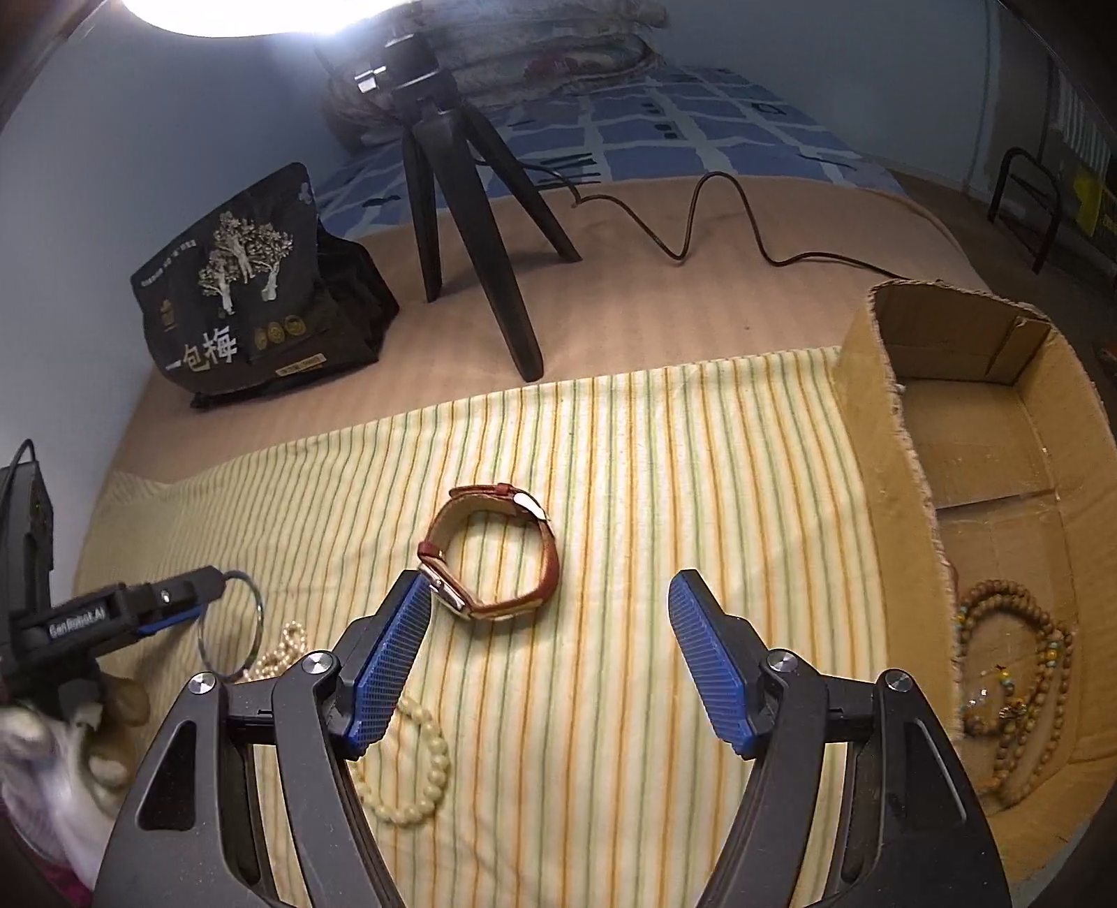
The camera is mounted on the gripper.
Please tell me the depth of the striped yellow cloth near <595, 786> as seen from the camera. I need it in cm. 12.7 cm.
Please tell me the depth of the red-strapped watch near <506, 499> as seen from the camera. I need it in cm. 17.8 cm.
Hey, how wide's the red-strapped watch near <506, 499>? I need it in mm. 56 mm.
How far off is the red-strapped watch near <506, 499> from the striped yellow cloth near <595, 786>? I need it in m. 0.122 m.
